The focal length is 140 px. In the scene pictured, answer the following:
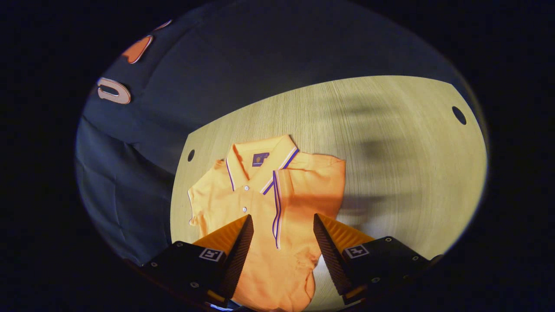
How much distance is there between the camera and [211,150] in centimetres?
38.3

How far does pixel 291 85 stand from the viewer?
28.4 centimetres

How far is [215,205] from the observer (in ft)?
0.898

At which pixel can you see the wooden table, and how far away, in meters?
[390,143], 0.156 meters

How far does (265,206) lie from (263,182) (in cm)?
4.6

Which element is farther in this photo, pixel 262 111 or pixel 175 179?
pixel 175 179

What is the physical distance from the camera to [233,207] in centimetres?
24.8

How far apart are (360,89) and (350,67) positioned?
61mm

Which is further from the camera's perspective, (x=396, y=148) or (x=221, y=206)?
(x=221, y=206)

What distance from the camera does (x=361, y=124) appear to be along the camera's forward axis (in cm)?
19.1

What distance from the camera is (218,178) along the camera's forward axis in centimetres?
29.8

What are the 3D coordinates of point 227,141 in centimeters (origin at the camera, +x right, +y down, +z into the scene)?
(-13.4, -5.3, 35.1)

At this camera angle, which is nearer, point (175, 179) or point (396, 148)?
point (396, 148)

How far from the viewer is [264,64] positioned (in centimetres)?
21.1

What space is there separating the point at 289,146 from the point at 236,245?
18.2 centimetres

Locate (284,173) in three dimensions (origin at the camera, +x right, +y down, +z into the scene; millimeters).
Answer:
(10, 24, 210)

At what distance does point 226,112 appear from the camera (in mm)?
401

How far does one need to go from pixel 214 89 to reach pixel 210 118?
0.185 m
